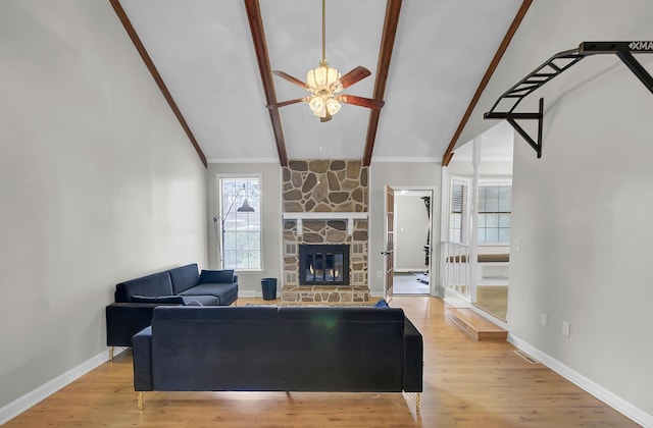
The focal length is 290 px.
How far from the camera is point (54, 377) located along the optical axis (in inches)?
106

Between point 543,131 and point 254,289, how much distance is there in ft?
17.6

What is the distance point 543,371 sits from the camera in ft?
9.98

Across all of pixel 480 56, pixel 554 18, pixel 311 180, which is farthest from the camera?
pixel 311 180

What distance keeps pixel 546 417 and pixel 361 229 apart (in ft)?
13.1

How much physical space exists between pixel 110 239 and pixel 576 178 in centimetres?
499

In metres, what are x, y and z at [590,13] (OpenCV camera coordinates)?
(2.40, -1.82, 2.67)

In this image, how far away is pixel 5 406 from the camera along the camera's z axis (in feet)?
7.50

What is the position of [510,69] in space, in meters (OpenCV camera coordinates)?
(2.37, -1.86, 3.79)

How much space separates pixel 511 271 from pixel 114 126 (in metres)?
5.23

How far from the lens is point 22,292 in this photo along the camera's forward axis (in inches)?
96.0

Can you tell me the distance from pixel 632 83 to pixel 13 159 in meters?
4.99

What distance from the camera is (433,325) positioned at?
433 cm

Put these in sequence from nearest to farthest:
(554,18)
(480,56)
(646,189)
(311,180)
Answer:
1. (646,189)
2. (554,18)
3. (480,56)
4. (311,180)

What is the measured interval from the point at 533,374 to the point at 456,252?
119 inches

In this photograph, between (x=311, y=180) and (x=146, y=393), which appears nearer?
(x=146, y=393)

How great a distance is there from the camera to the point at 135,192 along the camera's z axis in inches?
152

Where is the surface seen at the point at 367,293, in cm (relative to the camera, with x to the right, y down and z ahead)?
(78, 152, 556)

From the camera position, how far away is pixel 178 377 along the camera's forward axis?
8.07ft

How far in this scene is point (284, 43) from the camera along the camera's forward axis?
3.97 metres

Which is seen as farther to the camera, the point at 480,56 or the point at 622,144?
the point at 480,56

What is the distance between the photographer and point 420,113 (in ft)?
16.2

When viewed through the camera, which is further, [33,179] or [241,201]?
[241,201]
